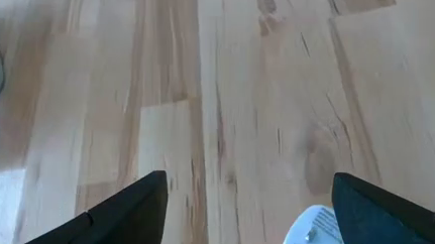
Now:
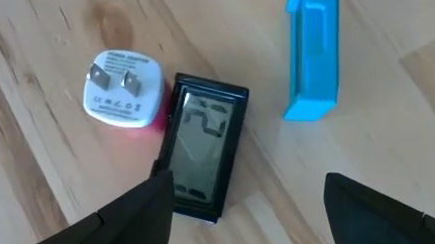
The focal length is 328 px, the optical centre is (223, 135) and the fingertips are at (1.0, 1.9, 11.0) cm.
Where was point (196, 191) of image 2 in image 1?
out of view
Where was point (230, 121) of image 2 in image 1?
out of view
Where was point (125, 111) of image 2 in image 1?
out of view
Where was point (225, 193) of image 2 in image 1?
out of view
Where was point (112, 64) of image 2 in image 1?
[322, 220]
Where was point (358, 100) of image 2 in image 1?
out of view
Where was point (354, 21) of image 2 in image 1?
out of view
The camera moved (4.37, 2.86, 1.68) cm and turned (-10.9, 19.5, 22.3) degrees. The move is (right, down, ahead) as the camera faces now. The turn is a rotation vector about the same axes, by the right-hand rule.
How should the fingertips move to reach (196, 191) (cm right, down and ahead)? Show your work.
Match in image 1: out of view, so can't triangulate
Depth by eye ≈ 14.6 cm
Right of the camera = (x - centre x) * depth / focal length = (196 - 223) * 14.6 / 328 = -1.2 cm
Down from the camera = (y - centre y) * depth / focal length = (191 - 135) * 14.6 / 328 = 2.5 cm
Offset = (right, down, depth) - fingertips = (-1.2, 2.5, 14.6) - (1.0, 1.9, 11.0) = (-2.2, 0.6, 3.6) cm
Would the fingertips close on that exact spot? no
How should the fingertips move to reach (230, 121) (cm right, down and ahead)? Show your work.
Match in image 1: out of view, so can't triangulate
Depth by eye ≈ 15.0 cm
Right of the camera = (x - centre x) * depth / focal length = (230 - 223) * 15.0 / 328 = 0.3 cm
Down from the camera = (y - centre y) * depth / focal length = (121 - 135) * 15.0 / 328 = -0.6 cm
Offset = (right, down, depth) - fingertips = (0.3, -0.6, 15.0) - (1.0, 1.9, 11.0) = (-0.7, -2.5, 4.0) cm
Would the fingertips close on that exact spot? no
